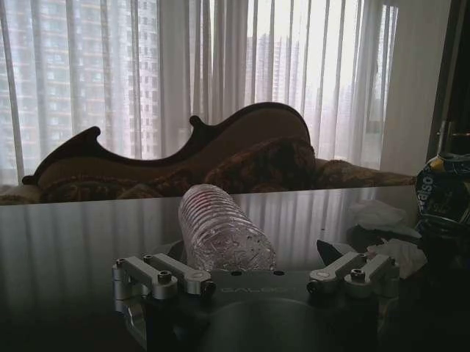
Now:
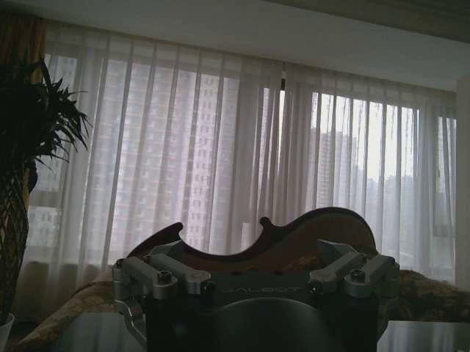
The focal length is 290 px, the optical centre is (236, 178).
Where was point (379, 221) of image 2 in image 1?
[316, 117]
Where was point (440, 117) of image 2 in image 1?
[384, 5]
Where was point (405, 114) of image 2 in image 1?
[349, 4]
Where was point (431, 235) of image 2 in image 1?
[364, 130]
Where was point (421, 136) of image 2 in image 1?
[363, 26]
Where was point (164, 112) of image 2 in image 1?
out of view
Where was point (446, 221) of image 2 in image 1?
[379, 116]
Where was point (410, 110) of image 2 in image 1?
out of view
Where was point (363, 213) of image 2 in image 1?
[301, 112]
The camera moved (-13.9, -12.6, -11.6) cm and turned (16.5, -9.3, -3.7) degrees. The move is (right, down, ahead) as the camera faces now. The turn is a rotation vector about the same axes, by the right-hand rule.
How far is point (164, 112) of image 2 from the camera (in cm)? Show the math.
Match in image 1: out of view, so can't triangulate
Estimated depth ≈ 242.2 cm
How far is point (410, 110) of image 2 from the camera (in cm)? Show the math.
Match in image 1: out of view, so can't triangulate
Estimated depth ≈ 289.2 cm
